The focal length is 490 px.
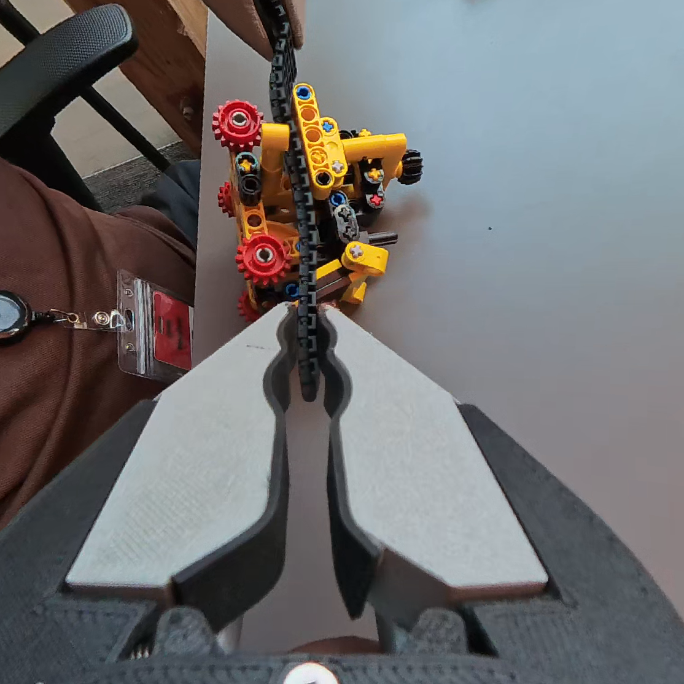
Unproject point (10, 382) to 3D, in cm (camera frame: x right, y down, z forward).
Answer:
(-18.5, 2.3, 26.0)

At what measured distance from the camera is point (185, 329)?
0.355 meters

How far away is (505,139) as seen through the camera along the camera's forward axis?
211mm

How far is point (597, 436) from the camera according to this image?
164 millimetres

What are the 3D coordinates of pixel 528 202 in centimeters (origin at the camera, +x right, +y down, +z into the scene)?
(7.0, -5.3, 19.8)

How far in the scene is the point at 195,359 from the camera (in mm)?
223

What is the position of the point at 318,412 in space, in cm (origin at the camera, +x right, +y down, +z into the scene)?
(-1.1, 2.8, 19.7)

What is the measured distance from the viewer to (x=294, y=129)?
0.155 m

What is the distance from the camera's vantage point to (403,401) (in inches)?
3.83

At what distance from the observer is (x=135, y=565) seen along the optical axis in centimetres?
6.4

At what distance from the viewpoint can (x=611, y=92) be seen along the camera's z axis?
203 mm

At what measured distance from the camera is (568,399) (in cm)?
17.0
